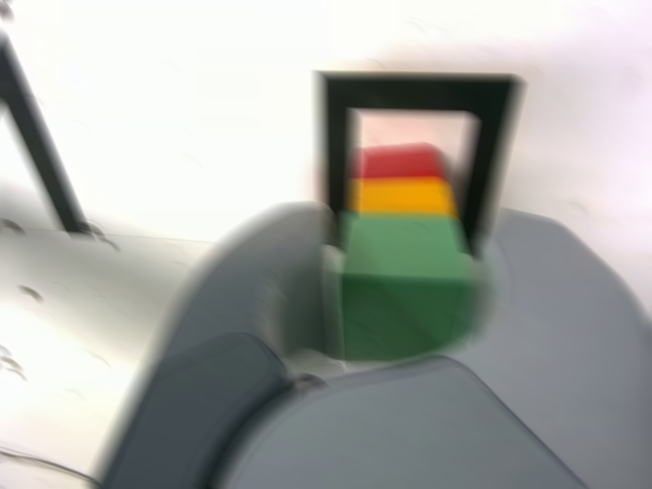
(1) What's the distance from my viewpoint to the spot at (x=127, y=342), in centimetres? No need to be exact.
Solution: 34 cm.
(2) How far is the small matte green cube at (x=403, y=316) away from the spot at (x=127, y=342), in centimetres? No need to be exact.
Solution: 30 cm.
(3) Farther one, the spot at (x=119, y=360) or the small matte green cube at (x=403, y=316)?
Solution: The spot at (x=119, y=360).
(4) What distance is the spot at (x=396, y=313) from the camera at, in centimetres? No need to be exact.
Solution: 12 cm.
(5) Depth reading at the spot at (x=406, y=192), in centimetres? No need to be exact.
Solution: 16 cm.
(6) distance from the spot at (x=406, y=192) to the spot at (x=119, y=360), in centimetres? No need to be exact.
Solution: 32 cm.
